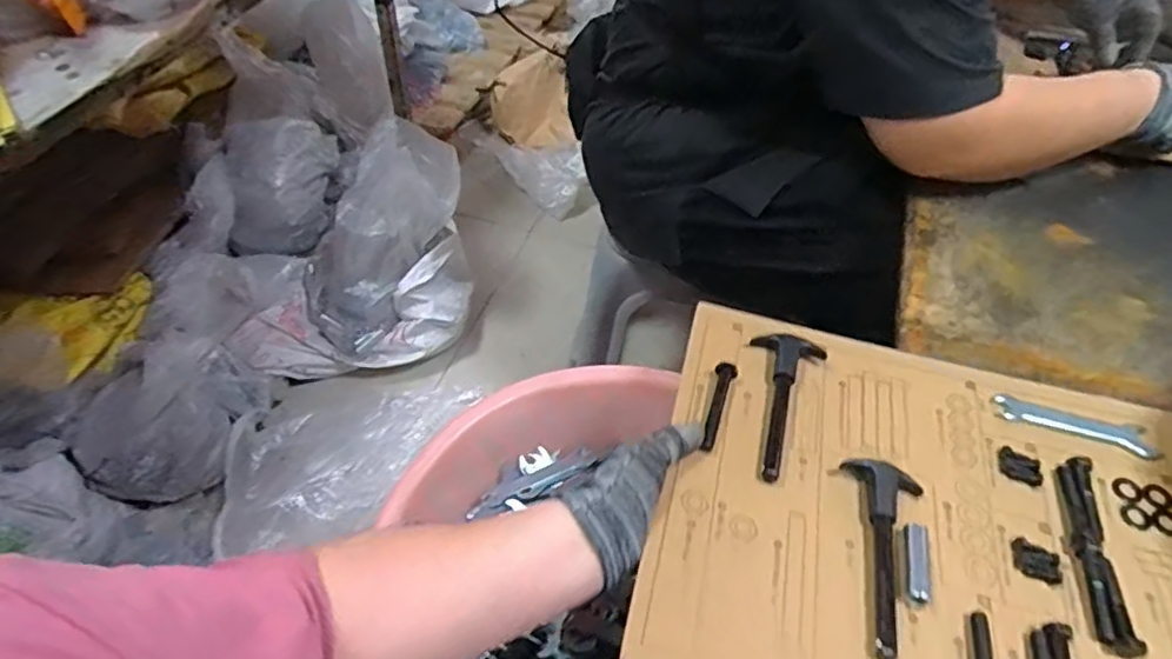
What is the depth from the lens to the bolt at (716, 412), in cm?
51.0
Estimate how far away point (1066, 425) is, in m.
0.525
